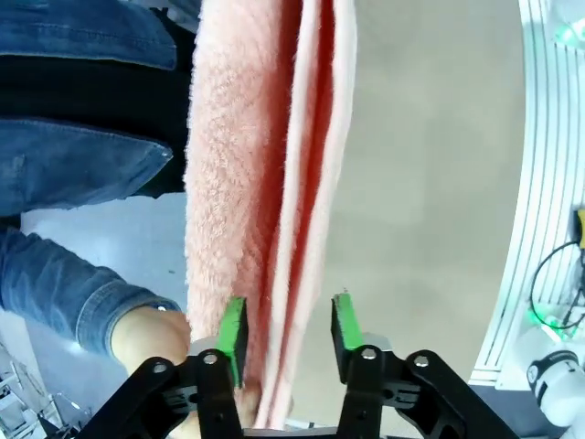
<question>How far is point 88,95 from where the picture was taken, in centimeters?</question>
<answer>About 37.4 centimeters.</answer>
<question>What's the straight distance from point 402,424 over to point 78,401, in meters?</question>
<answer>About 3.250 meters.</answer>
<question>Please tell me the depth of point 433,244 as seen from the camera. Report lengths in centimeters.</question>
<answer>About 51.9 centimeters.</answer>
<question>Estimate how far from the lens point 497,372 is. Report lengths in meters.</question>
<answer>About 0.652 meters.</answer>
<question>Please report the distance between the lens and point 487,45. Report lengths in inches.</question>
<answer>About 16.8 inches.</answer>
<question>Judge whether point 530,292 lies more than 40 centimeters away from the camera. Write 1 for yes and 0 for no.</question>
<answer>1</answer>
